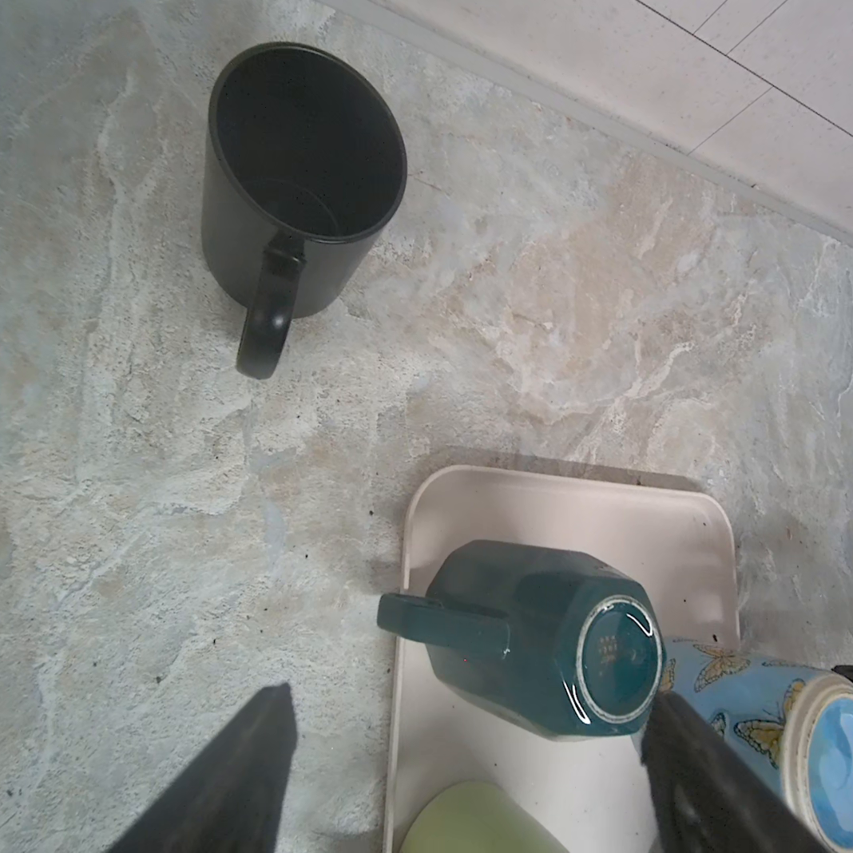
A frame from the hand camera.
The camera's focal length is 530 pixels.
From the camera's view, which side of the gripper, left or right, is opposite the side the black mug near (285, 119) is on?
right
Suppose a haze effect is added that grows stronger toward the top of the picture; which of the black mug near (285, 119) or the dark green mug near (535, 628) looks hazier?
the black mug
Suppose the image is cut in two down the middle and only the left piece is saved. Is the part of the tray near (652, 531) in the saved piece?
no
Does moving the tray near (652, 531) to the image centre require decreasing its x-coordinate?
yes
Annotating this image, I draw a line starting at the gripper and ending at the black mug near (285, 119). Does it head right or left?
left
